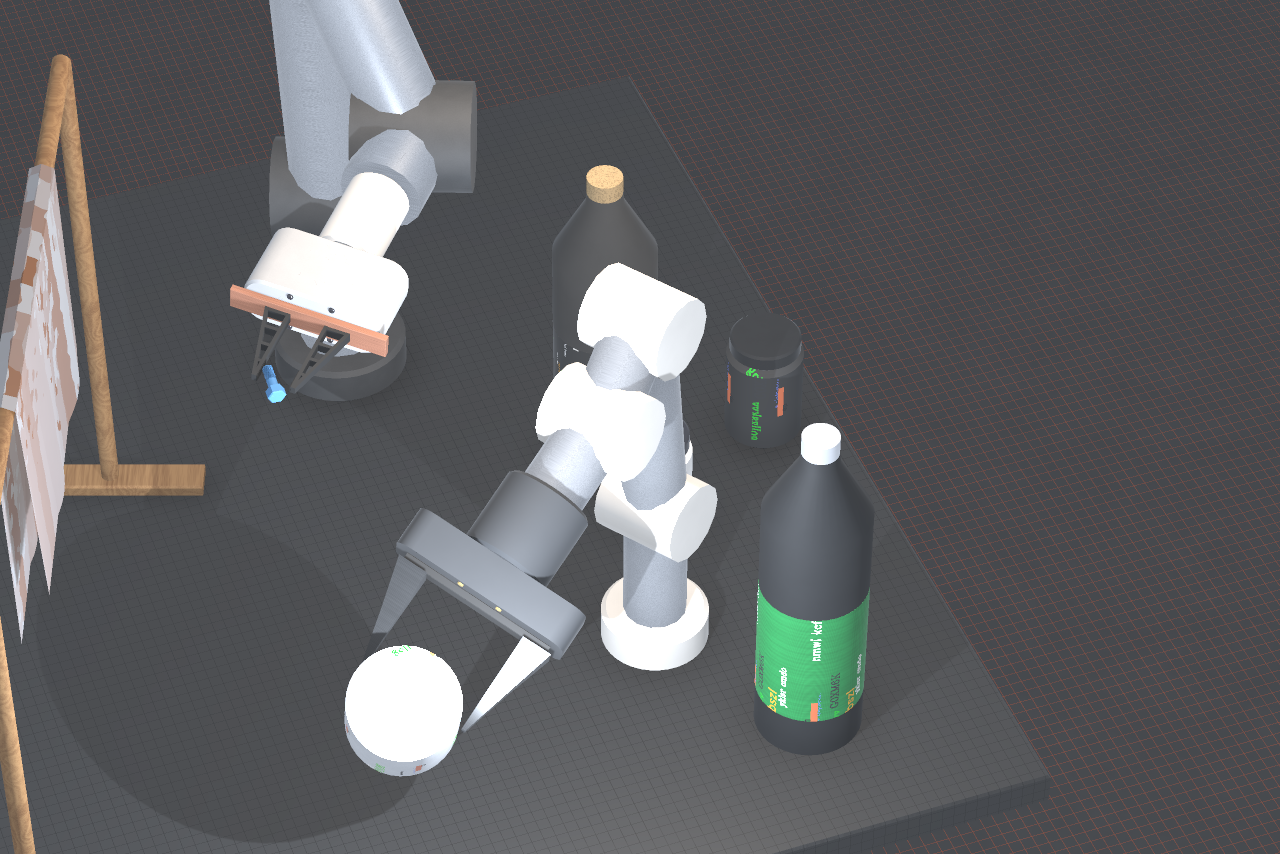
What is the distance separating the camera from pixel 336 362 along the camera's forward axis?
352.8 cm

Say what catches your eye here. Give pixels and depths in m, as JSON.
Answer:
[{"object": "jar", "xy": [403, 710], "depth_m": 2.953}]

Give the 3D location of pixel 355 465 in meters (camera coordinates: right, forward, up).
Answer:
(-0.246, 3.484, -0.033)

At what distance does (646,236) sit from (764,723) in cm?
41.5

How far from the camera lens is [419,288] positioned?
365.3cm

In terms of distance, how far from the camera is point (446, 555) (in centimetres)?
300.3

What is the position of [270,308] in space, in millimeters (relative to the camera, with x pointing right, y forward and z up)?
(-281, 3070, 90)

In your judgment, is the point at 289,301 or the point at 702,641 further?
the point at 702,641

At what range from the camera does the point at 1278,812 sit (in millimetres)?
4284

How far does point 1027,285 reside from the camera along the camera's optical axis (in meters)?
4.90

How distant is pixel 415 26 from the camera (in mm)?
5273

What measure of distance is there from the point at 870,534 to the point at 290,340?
2.214 feet

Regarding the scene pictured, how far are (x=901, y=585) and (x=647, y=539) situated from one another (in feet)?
0.91

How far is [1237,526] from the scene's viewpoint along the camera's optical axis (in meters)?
4.60

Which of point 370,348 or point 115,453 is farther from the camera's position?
point 115,453

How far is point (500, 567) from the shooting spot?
3.00 m

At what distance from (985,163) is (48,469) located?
2.29m
